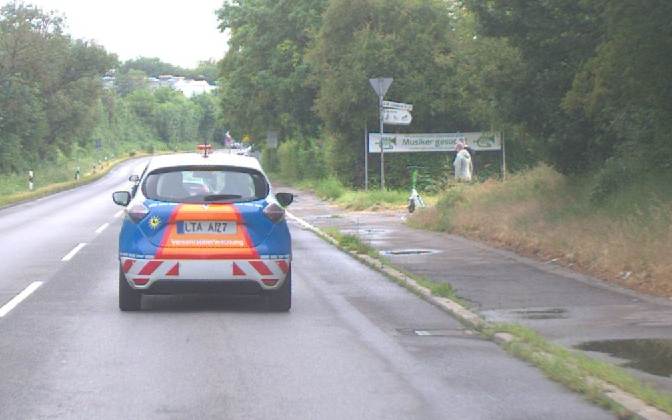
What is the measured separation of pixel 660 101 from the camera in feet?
94.9

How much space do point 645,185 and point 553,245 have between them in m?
1.66

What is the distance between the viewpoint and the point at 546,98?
3725cm

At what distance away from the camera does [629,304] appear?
22.0m

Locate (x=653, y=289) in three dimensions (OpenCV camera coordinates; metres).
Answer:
(3.31, 0.82, 24.01)

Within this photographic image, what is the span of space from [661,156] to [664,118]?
673 millimetres

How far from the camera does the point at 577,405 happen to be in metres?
14.3

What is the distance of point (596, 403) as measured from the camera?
46.2 ft

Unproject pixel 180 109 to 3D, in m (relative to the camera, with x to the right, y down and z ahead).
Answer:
(-1.45, -0.93, 21.16)

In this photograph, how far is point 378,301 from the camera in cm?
2344

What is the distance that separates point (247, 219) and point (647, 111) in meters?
12.6

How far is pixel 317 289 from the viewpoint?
25620mm

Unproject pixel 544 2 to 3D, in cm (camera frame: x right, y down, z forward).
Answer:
(355, -352, 3913)

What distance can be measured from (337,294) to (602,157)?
14054 mm

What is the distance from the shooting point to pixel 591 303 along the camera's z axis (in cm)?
2237

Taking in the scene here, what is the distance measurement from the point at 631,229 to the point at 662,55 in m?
2.22

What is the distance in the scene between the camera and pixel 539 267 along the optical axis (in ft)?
95.2

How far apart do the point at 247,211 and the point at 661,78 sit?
8626 millimetres
